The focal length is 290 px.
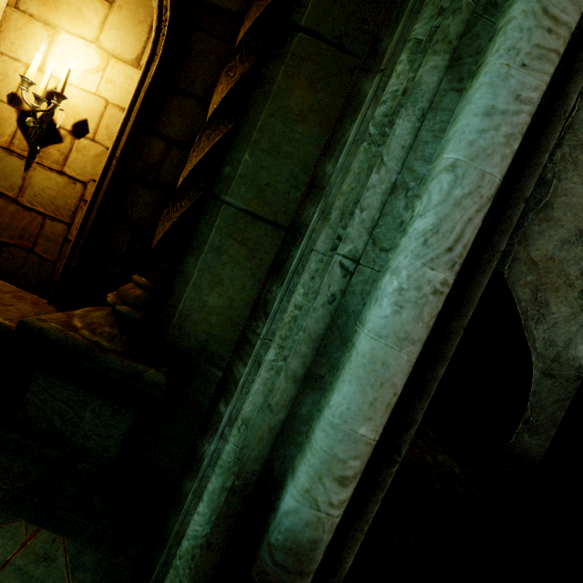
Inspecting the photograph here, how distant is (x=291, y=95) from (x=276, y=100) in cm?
12

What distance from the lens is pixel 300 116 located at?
7.27ft

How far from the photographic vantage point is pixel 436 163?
0.76 m

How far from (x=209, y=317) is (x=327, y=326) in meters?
1.66

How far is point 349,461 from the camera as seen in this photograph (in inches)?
28.7

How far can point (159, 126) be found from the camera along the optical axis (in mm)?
2799

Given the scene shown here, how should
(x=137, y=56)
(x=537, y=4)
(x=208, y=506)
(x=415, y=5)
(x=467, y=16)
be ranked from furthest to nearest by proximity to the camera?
(x=137, y=56) → (x=415, y=5) → (x=208, y=506) → (x=467, y=16) → (x=537, y=4)

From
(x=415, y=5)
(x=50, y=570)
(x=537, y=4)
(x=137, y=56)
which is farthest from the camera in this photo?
(x=137, y=56)

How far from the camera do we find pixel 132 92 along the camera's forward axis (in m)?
2.78

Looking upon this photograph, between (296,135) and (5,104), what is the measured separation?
125 inches

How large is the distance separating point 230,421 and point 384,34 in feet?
6.31

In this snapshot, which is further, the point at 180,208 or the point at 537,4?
the point at 180,208

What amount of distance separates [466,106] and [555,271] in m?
5.30

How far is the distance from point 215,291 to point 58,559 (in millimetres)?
1916

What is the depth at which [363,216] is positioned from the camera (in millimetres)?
794

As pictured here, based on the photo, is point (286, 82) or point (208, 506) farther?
point (286, 82)

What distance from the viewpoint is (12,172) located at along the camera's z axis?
9.96 feet

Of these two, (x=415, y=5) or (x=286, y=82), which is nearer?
(x=415, y=5)

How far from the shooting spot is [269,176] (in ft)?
7.36

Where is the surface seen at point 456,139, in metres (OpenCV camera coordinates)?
(0.40, -0.37, 0.70)

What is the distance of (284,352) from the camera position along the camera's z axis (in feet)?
3.04

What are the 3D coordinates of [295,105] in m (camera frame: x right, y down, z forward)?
(0.03, -1.41, 2.21)

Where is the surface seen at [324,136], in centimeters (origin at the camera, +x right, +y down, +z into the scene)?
(25, -119, 222)
